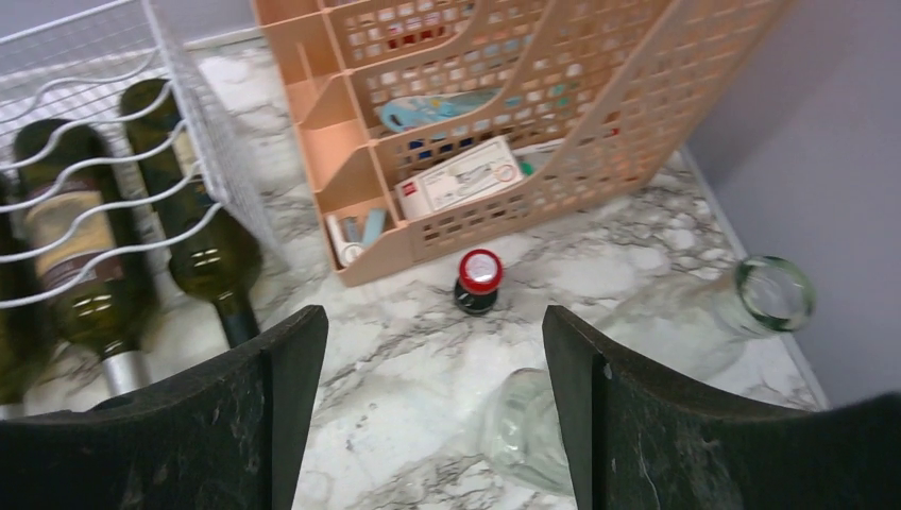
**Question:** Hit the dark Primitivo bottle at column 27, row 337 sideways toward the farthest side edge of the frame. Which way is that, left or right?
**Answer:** right

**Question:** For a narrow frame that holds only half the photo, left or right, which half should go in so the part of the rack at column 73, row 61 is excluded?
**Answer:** right

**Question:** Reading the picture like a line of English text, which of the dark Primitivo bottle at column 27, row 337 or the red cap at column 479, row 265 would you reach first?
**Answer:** the dark Primitivo bottle

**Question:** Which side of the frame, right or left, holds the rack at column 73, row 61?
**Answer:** left

